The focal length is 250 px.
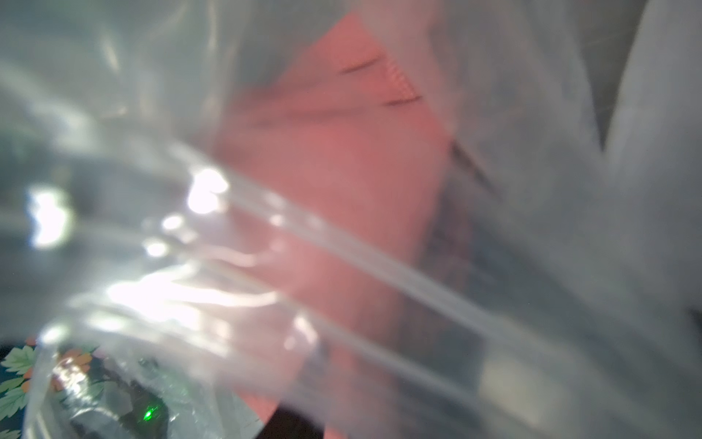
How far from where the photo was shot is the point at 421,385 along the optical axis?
2.79 inches

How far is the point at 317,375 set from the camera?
0.087 metres

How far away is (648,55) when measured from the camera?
0.278 feet

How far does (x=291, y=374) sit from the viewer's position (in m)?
0.147

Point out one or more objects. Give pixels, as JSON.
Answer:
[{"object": "coral garment", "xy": [341, 151]}]

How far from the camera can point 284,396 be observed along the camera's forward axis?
0.236 feet

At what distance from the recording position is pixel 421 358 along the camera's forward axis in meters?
0.143
